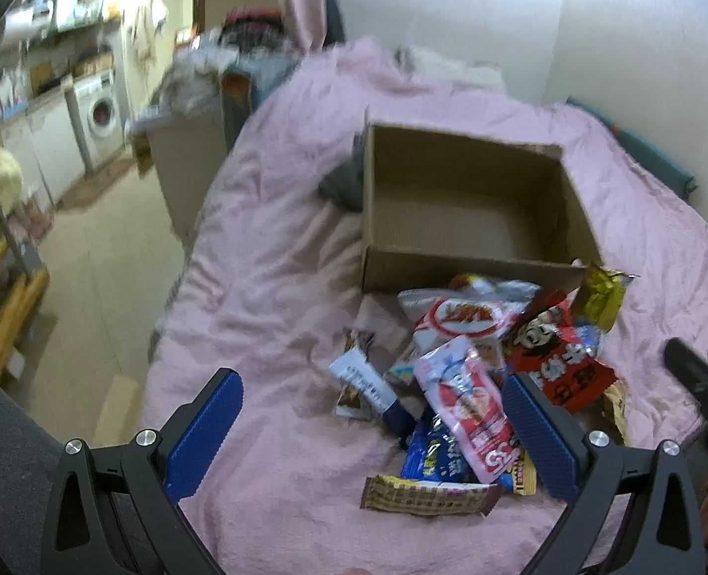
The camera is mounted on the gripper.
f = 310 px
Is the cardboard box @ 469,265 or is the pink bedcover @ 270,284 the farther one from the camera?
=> The pink bedcover
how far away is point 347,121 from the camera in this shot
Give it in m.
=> 0.656 m
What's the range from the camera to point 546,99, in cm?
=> 139.5 cm
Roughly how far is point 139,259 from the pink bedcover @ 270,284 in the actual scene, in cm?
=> 108.2 cm
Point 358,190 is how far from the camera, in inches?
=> 16.8 in
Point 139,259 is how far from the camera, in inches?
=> 40.7 in
